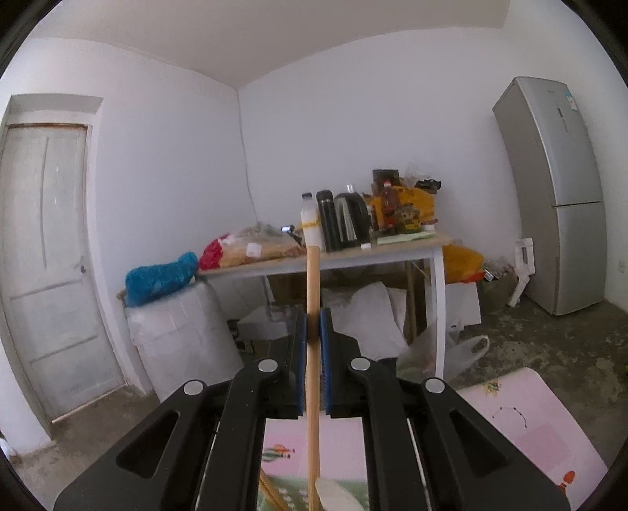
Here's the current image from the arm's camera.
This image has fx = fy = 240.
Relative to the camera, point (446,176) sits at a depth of 5.4 feet.
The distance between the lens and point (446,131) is 5.1 feet.
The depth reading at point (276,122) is 7.2 feet.
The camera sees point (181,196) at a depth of 5.5 feet.
